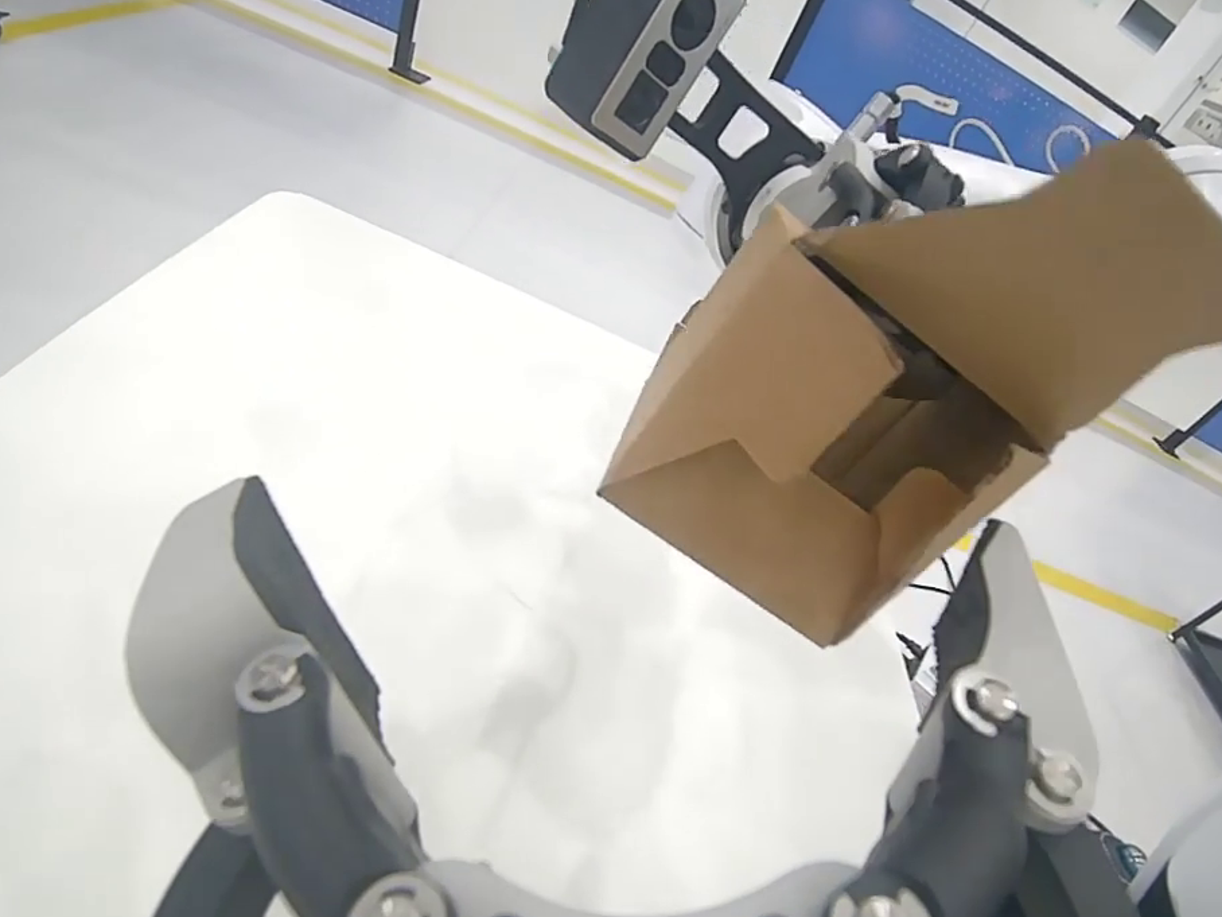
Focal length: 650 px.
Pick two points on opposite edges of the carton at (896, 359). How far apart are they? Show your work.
Actual size ~ 12.5 cm
Edge pixels: (657, 535), (1168, 159)
Size in the image = sqrt((1168 - 657)**2 + (535 - 159)**2) = 634 px
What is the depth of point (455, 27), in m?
2.591
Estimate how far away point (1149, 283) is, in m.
0.091
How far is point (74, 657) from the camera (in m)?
0.250
